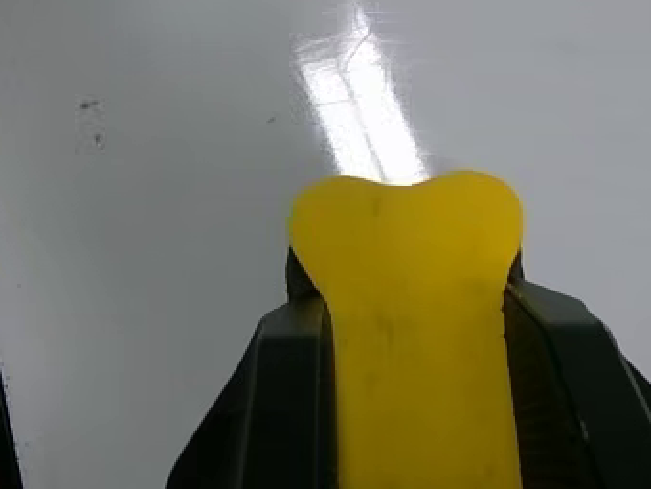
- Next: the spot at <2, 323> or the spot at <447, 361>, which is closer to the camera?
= spot at <447, 361>
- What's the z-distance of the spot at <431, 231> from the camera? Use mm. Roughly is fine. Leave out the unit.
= 98
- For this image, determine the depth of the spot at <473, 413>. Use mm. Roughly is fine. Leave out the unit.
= 82
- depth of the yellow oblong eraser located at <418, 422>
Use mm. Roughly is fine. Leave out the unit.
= 81
